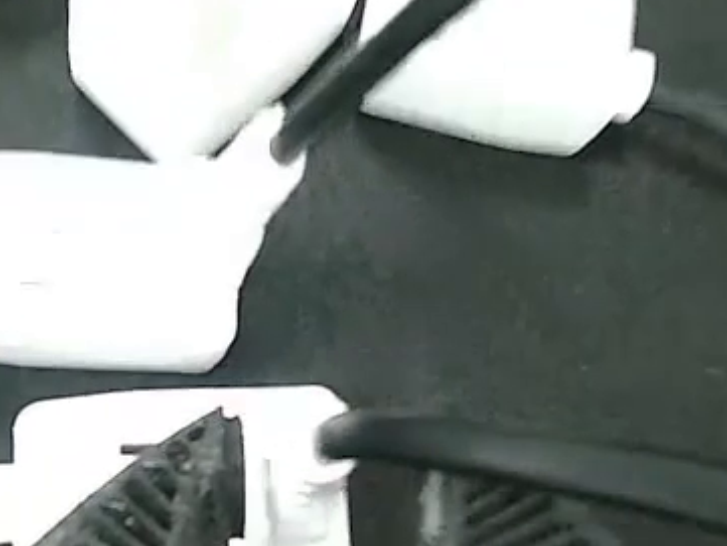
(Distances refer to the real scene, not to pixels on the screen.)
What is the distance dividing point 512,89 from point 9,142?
91 mm

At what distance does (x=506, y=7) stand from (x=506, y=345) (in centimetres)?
6.1

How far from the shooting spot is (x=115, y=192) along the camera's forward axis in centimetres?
14.0

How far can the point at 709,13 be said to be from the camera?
0.676 ft

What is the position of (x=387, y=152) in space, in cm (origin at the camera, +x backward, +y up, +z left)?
(-17.8, 2.3, -0.5)

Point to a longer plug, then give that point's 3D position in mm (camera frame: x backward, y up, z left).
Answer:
(61, 258), at (-135, 2, 45)

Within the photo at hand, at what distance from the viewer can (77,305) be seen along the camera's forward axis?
5.35 inches

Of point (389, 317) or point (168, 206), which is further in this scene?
point (389, 317)

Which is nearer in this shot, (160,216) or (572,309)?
(160,216)

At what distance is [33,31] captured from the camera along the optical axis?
166 mm

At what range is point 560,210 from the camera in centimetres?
18.4

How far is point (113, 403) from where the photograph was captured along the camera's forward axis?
0.15 m

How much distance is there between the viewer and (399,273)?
17.1 cm

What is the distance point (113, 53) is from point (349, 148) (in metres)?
0.05

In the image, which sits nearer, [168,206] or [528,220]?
[168,206]

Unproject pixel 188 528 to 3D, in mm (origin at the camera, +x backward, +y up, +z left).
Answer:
(-106, -30, 21)

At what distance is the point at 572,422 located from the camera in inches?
6.76

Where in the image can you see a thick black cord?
(665,492)

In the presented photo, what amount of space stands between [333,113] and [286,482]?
0.189ft
